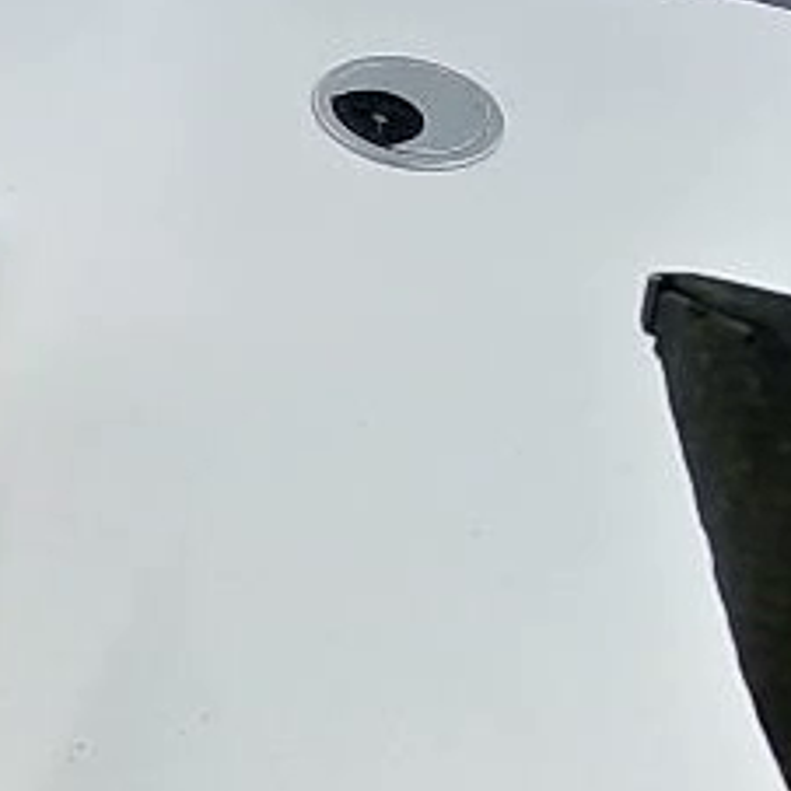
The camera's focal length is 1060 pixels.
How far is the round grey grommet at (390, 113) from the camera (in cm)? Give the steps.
Real size: about 5.9 cm
Endpoints: (316, 113), (502, 113)
Size in the image = 502 - 316 = 186 px
Depth = focal length * real size / size in the image = 1060 * 5.9 / 186 = 33.6 cm
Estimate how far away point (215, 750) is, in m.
0.183
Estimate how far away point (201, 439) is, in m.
0.230
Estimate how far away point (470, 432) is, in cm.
23.8
